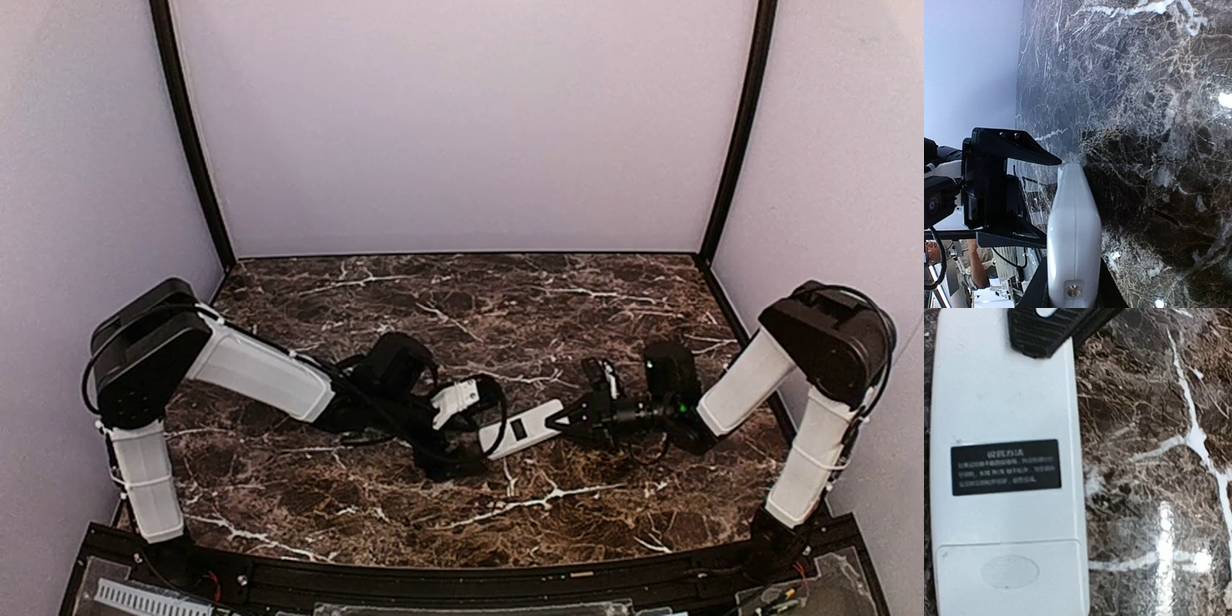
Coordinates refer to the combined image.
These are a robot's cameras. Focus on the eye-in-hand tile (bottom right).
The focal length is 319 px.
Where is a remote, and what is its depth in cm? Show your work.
Location: (1007, 449)
Edges: (930, 473), (1080, 466)
Apparent span = sqrt((1080 - 930)^2 + (473 - 466)^2) = 150 px
Physical span ≈ 5.1 cm
Distance = focal length * physical span / apparent span = 319 * 5.1 / 150 = 10.8 cm
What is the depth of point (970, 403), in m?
0.106
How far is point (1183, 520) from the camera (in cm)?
14.0
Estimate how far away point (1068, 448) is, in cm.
10.7
